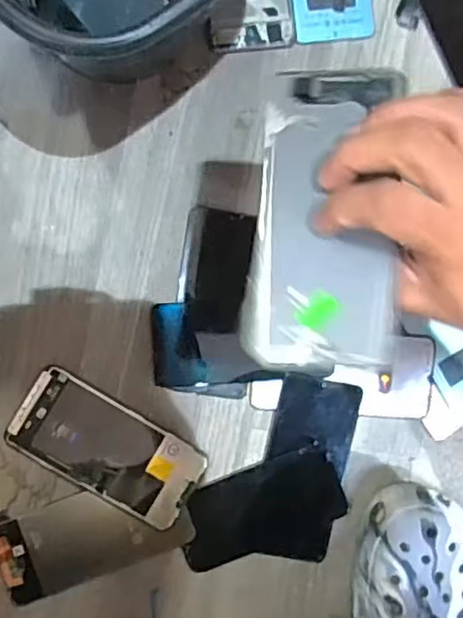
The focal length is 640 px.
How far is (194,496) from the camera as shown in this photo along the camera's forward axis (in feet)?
1.713

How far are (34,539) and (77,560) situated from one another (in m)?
0.039

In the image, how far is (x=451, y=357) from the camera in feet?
1.837

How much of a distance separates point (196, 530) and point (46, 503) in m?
0.125

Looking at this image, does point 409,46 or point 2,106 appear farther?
point 409,46

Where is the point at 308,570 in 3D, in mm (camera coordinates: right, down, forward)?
(67, 229, 548)

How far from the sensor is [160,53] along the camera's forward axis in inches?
20.70

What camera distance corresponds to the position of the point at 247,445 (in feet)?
1.777

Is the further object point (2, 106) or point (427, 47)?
point (427, 47)

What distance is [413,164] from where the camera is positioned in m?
0.284

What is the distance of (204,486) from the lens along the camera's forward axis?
0.524 metres

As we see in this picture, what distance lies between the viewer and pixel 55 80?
1.704ft

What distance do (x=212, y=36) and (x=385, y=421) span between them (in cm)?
35.8

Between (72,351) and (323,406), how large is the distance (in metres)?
0.216

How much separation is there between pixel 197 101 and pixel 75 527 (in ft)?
1.199

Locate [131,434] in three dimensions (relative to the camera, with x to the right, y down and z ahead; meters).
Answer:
(-0.082, 0.104, 0.519)

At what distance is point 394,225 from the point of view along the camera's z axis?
28.4cm

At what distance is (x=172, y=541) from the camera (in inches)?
20.48

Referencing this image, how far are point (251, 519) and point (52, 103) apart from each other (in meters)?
0.378

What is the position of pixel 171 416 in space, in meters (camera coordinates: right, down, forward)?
(-0.051, 0.091, 0.531)
